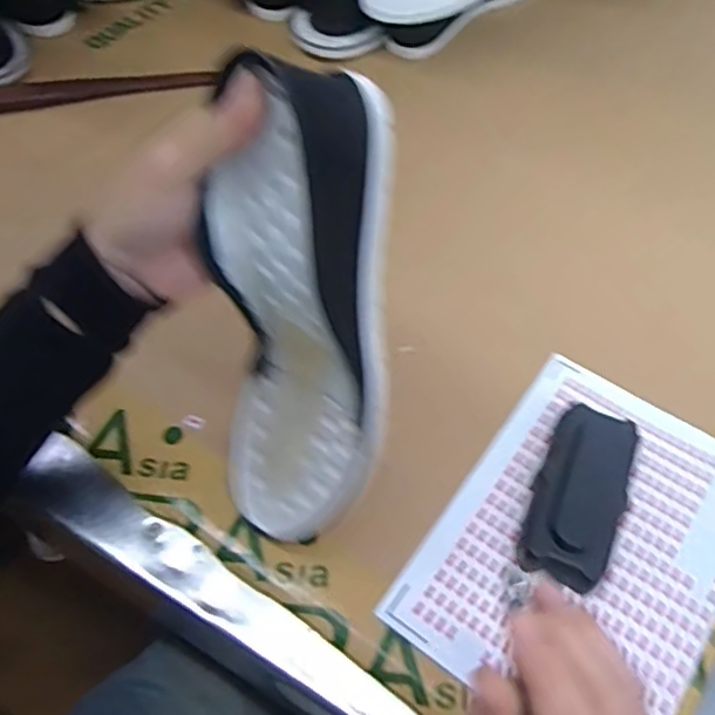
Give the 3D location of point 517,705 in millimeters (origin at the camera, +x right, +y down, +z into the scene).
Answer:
(50, 108, 214)

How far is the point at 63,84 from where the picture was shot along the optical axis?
1.958ft

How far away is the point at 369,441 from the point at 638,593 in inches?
7.04

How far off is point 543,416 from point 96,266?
0.279 m

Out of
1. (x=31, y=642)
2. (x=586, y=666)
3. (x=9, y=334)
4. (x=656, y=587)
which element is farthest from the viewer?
(x=31, y=642)

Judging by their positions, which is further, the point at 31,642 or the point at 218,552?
the point at 31,642

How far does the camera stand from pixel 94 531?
409 millimetres

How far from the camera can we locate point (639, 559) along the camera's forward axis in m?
0.388

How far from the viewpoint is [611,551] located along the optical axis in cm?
38.7

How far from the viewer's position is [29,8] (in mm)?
609

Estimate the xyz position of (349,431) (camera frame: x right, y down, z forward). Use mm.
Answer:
(-4, 37, 339)

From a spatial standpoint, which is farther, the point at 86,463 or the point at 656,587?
the point at 86,463

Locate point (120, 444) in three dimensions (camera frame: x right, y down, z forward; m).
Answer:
(-0.149, 0.055, 0.433)

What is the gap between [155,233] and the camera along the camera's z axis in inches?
11.98

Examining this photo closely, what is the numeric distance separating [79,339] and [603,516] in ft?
0.970

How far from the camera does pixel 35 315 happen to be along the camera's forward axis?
336 mm

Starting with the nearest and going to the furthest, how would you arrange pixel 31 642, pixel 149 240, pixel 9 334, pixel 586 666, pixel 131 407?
pixel 586 666 < pixel 149 240 < pixel 9 334 < pixel 131 407 < pixel 31 642

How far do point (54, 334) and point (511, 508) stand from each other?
0.885ft

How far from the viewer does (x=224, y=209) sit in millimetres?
299

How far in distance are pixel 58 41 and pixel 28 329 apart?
432mm

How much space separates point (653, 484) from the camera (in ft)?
1.357

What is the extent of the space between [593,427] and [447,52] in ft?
1.436
